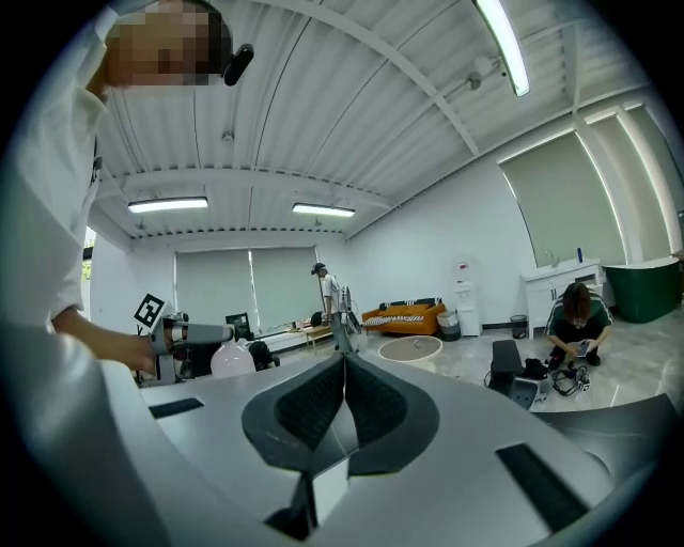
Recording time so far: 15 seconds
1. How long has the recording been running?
15 seconds
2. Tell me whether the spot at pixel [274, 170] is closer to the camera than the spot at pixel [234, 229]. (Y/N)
Y
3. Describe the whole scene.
A wide fisheye view shows a bright room with white walls and a ribbed white ceiling, with a gripper's dark jaws in the foreground. One person stands close by on the left, another stands near the back, and a third is crouching on the right. An orange sofa and a green tub are also in the room.
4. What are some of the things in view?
People, sofa, tub, window blinds, ceiling lights, bin, gripper
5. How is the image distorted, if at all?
Strong fisheye curve with dark corners
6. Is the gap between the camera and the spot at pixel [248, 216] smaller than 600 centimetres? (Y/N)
Y
